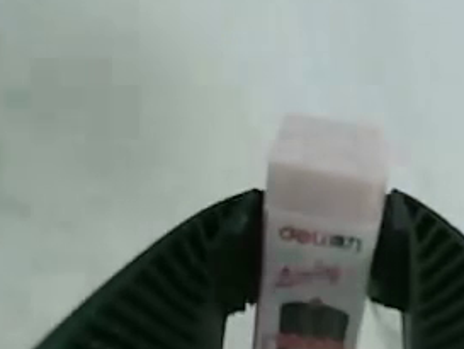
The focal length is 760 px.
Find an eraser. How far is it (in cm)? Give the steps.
Pixel: (315, 300)
Edge pixels: (260, 288), (364, 301)
Size in pixels = √((364 − 260)² + (301 − 288)²) = 105 px
True size ≈ 1.8 cm
Depth = focal length × true size / size in pixels = 760 × 1.8 / 105 = 13.0 cm
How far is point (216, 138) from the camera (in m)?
0.221
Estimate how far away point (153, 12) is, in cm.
21.8
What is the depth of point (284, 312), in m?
0.130
